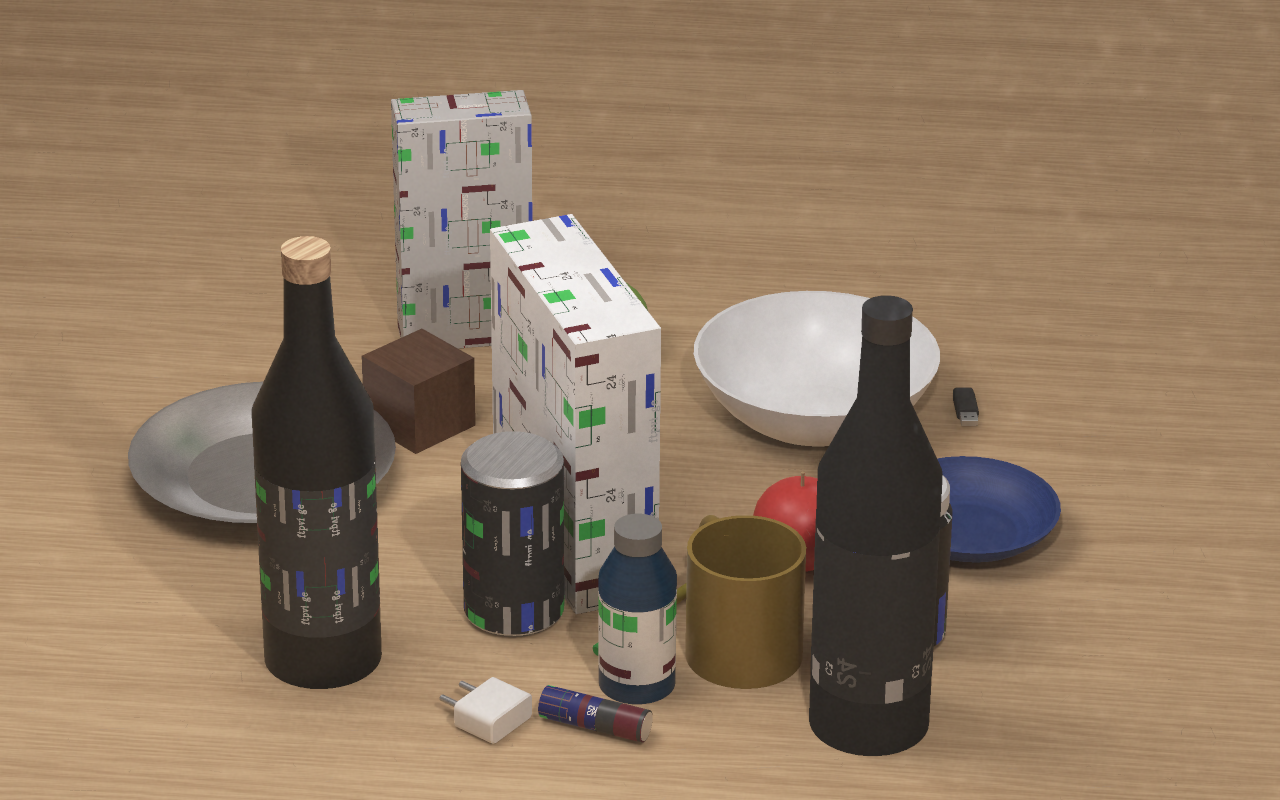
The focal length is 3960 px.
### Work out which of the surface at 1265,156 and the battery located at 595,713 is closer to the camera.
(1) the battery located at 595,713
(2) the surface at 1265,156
(1)

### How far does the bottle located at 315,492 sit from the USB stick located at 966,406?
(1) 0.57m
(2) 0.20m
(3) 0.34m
(1)

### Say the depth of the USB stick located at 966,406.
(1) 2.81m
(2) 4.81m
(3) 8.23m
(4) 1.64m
(1)

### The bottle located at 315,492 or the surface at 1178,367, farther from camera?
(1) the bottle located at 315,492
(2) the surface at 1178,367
(2)

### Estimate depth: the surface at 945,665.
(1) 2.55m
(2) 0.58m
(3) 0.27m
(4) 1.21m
(1)

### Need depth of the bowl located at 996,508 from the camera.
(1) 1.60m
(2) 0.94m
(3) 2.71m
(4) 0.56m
(3)

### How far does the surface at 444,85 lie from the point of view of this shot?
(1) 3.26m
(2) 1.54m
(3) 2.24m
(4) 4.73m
(1)

